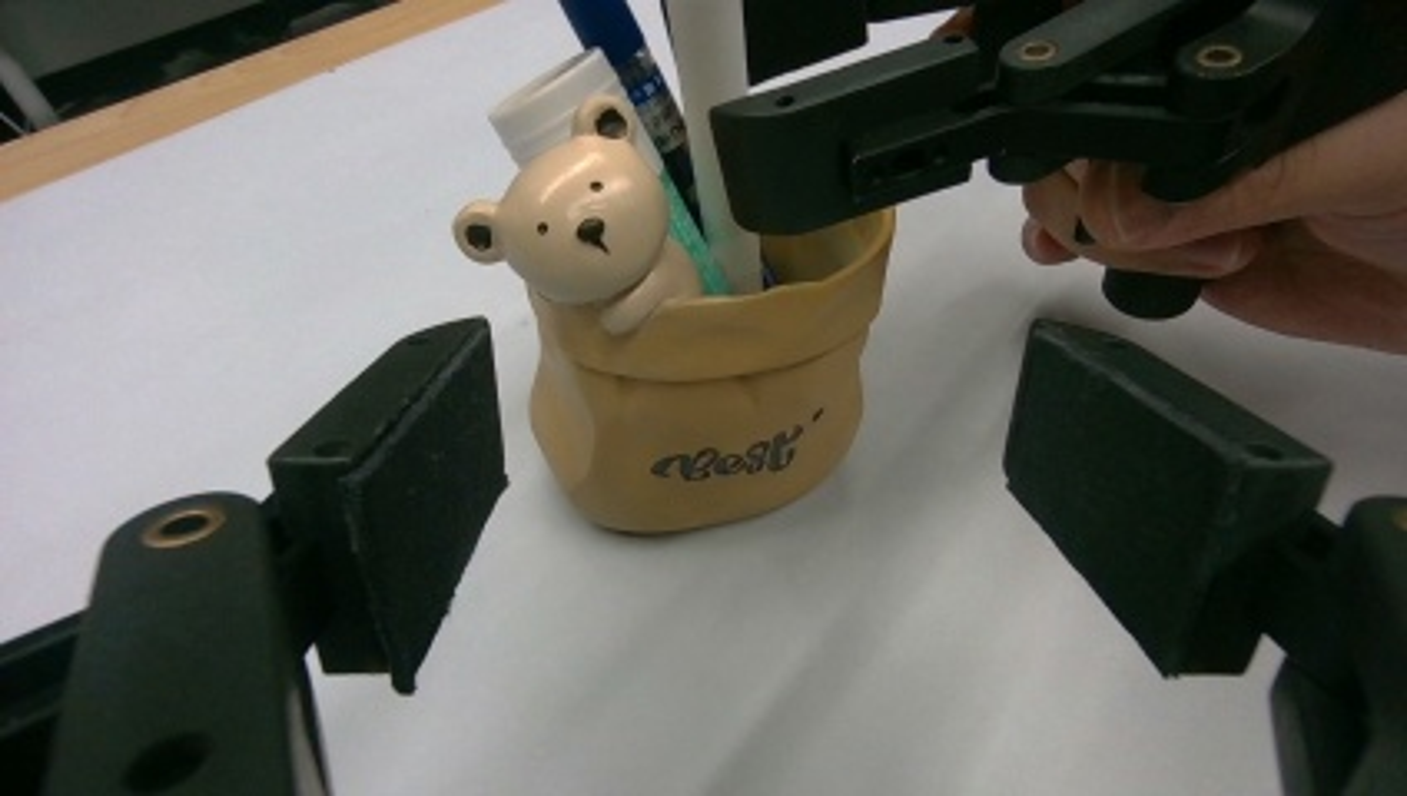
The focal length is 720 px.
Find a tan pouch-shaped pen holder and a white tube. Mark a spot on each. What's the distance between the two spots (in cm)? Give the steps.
Tan pouch-shaped pen holder: pixel (715, 412), depth ≈ 14.8 cm
White tube: pixel (549, 107), depth ≈ 12.9 cm
Difference in the image plane ≈ 6.3 cm
Depth difference = 14.8 − 12.9 = 1.9 cm
Distance = √(difference in the image plane² + depth difference²) = √(6.3² + 1.9²) = 6.6 cm
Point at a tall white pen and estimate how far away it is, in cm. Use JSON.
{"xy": [715, 114], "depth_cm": 11.6}
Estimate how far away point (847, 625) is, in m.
0.17
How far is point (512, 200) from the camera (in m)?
0.12
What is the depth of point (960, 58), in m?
0.11
